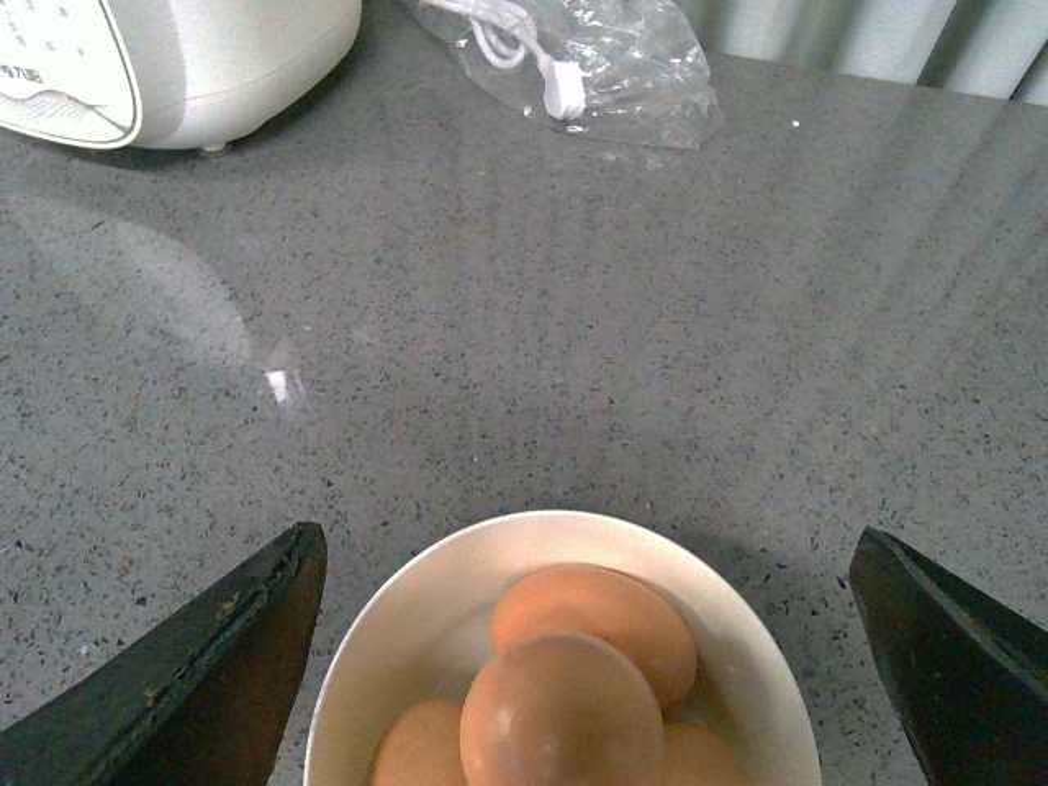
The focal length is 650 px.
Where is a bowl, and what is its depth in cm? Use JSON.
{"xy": [416, 645], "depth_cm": 17.4}
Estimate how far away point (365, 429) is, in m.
0.26
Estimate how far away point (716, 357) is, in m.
0.29
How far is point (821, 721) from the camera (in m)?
0.20
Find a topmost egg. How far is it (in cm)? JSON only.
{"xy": [587, 598], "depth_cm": 17.1}
